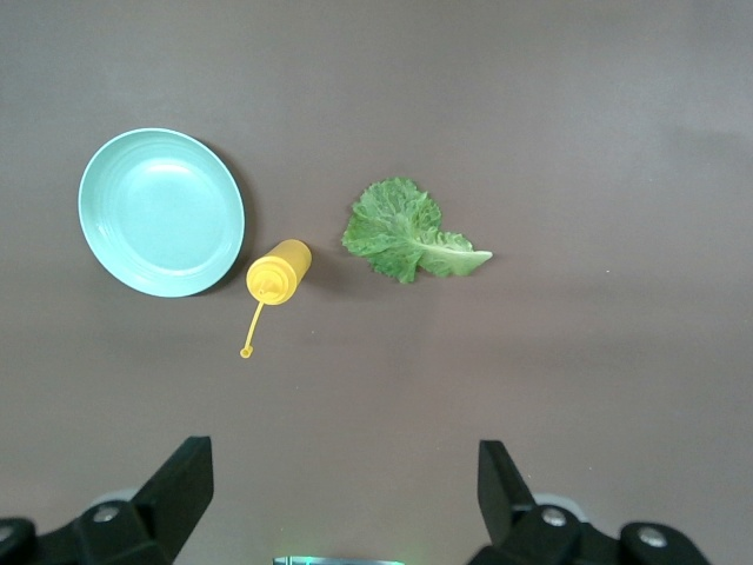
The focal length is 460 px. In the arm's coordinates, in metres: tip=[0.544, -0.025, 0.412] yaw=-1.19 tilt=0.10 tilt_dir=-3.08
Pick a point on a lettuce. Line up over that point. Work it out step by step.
Lettuce: at (406, 232)
Going straight down, the gripper lands at: (377, 263)
Offset right in the picture ≈ 0.035 m
Offset up in the picture ≈ 0.040 m
Picture right, in the arm's axes = (cos(yaw), sin(yaw)) = (cos(-1.19), sin(-1.19)) = (0.372, -0.928)
Picture up, in the arm's axes = (-sin(yaw), cos(yaw)) = (0.928, 0.372)
Move = offset right × picture right + offset up × picture up = 0.035 × (0.372, -0.928) + 0.040 × (0.928, 0.372) = (0.050, -0.018) m
Target = tip + move = (0.544, -0.025) + (0.050, -0.018) = (0.594, -0.043) m
Distance to move = √(0.050² + (-0.018)²) = 0.053 m
Already lined up (within 0.02 m)? 0.053 ≥ 0.02, so no
